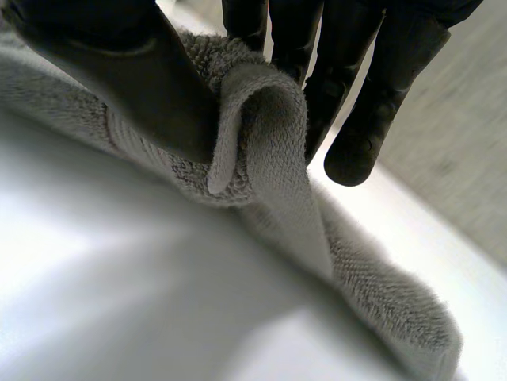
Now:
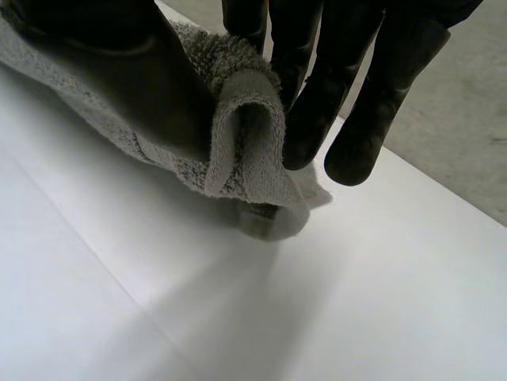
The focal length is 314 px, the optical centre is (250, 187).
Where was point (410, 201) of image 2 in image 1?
[494, 298]
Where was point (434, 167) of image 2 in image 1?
[503, 255]
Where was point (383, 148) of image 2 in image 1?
[448, 224]
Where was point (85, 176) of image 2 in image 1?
[164, 235]
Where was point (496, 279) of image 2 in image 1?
out of view
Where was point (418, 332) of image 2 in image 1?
out of view
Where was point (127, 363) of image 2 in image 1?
out of view
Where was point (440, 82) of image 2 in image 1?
out of view
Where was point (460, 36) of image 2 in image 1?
out of view
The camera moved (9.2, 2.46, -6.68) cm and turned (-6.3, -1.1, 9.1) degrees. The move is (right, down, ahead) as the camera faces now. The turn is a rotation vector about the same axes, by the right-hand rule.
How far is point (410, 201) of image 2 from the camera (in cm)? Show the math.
In image 1: (494, 298)
Lens distortion: small
Corrected for the turn = (494, 298) rotated by (6.3, 1.1, -9.1) degrees = (509, 223)
Disparity in x = 509 − 410 = 99 px
Pixels from centre = 509 − 250 = 259 px
Depth = (focal length × move right − pixels from centre × move ahead) / disparity = (314 × 9.2 − 259 × (-6.68)) / 99 = (2888.8 − (-1730.12)) / 99 = 4618.92 / 99 = 46.7 cm
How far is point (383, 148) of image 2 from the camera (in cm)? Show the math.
In image 1: (448, 224)
Lens distortion: small
Corrected for the turn = (448, 224) rotated by (6.3, 1.1, -9.1) degrees = (457, 157)
Disparity in x = 457 − 383 = 74 px
Pixels from centre = 457 − 250 = 207 px
Depth = (focal length × move right − pixels from centre × move ahead) / disparity = (314 × 9.2 − 207 × (-6.68)) / 74 = (2888.8 − (-1382.76)) / 74 = 4271.56 / 74 = 57.7 cm
